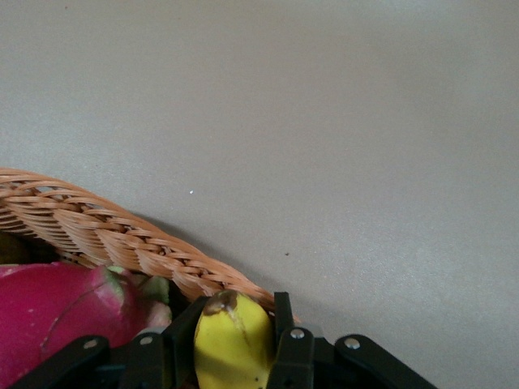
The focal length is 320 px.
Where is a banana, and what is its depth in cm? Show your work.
Location: (235, 356)
Edge pixels: (195, 339), (273, 339)
Apparent span = 273 - 195 = 78 px
Physical span ≈ 3.1 cm
Distance from the camera = focal length · physical span / apparent span = 320 · 3.1 / 78 = 12.7 cm
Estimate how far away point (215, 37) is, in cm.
26.1
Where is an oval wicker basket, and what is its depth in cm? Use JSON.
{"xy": [92, 232], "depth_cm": 17.4}
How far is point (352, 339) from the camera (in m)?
0.109
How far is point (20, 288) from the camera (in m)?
0.137
